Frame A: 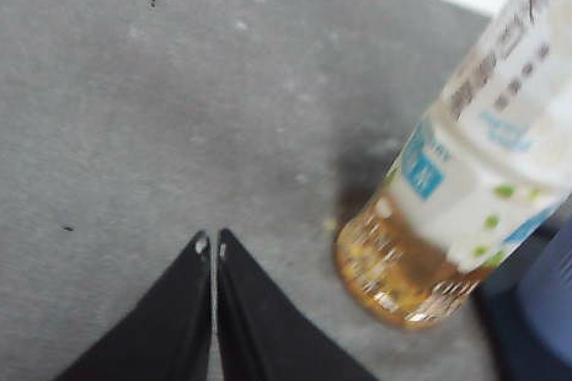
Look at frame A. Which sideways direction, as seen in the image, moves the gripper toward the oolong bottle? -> Right.
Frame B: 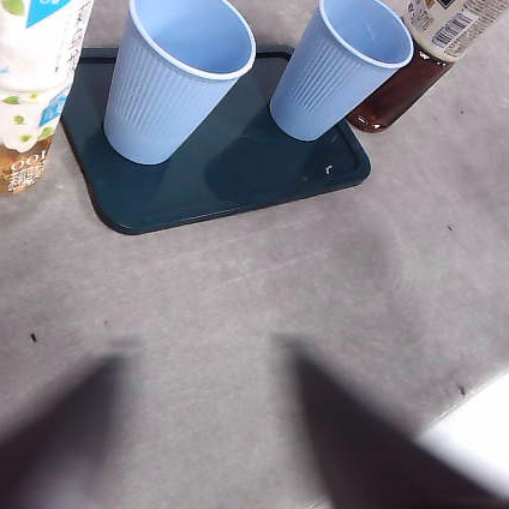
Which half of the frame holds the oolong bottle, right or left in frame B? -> Left.
